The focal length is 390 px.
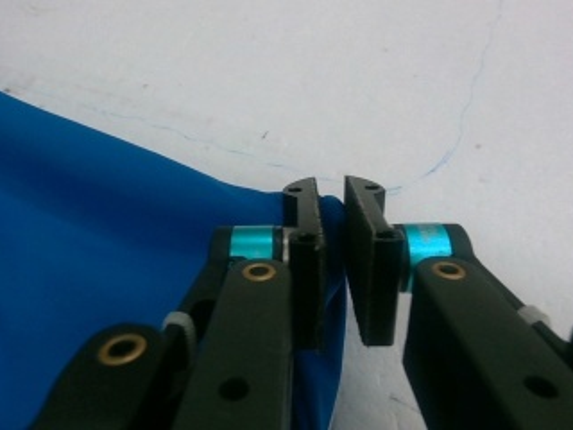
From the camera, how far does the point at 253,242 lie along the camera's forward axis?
0.09 m

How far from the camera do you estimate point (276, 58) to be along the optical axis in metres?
0.20

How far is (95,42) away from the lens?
227mm

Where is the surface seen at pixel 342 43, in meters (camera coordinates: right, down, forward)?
(0.028, -0.086, 0.194)

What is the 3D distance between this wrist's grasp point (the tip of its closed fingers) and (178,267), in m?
0.05

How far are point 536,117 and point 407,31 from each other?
76mm

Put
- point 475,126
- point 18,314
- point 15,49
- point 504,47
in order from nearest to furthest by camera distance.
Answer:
point 18,314, point 475,126, point 504,47, point 15,49

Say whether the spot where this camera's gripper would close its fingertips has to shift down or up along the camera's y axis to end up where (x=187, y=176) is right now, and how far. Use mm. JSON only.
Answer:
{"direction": "up", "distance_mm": 20}

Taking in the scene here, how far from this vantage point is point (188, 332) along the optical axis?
63 mm

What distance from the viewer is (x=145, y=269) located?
128 millimetres

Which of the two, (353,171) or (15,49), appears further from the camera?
(15,49)

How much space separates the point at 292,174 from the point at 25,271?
103 mm

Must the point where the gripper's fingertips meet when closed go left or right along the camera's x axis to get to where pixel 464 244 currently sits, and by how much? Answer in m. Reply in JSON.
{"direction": "right", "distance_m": 0.028}

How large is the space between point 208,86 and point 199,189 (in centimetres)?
8.1

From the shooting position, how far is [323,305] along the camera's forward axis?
84 mm

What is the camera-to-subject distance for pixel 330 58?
0.19 meters

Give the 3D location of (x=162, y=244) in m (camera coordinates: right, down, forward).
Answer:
(-0.042, 0.010, 0.133)

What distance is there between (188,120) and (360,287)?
0.12m

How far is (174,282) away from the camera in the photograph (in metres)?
0.12

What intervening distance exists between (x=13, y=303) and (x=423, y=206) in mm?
145

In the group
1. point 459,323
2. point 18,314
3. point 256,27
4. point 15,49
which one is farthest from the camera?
point 15,49

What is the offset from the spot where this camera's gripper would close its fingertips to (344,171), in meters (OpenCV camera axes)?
(0.013, -0.024, 0.041)

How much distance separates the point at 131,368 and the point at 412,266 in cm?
5.7

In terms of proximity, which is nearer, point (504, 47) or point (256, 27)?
point (504, 47)

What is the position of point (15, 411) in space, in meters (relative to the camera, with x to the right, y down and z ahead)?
(-0.073, 0.053, 0.106)

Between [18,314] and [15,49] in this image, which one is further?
[15,49]

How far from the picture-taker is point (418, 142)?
0.511 feet
